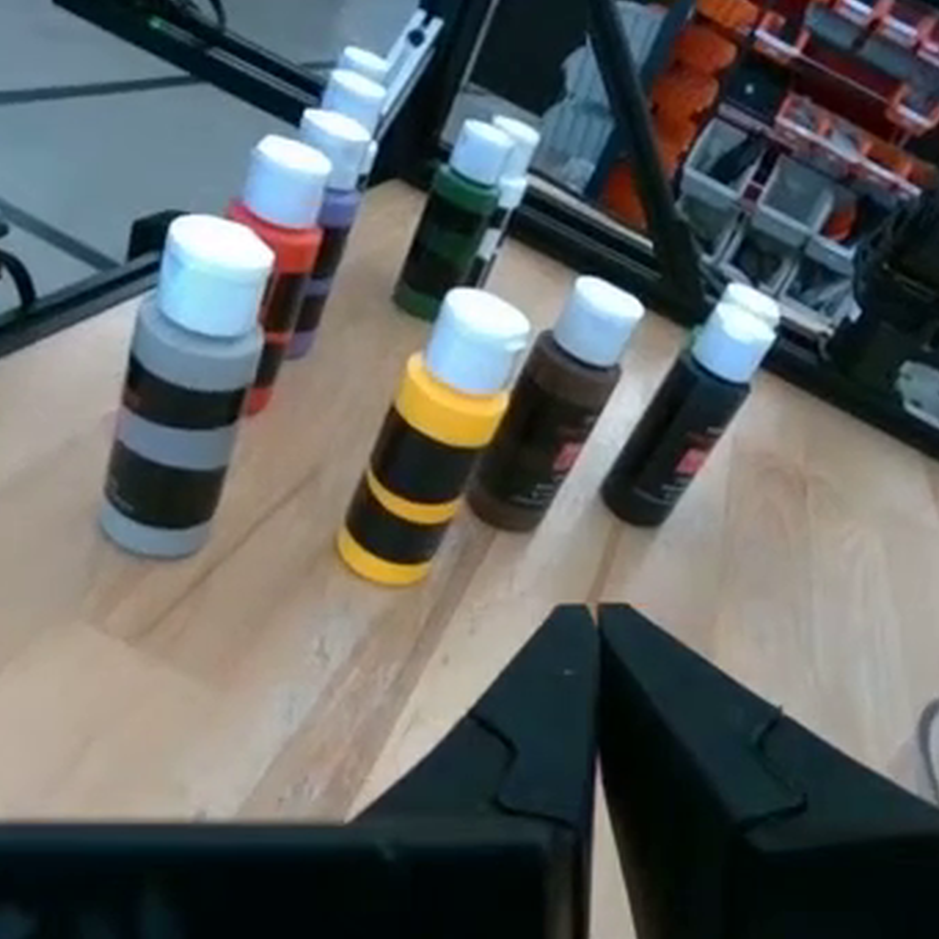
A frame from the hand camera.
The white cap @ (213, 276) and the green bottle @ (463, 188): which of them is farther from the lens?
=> the green bottle
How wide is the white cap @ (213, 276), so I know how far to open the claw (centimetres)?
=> approx. 2.5 centimetres
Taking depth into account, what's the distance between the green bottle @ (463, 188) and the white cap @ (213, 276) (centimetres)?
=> approx. 24.1 centimetres
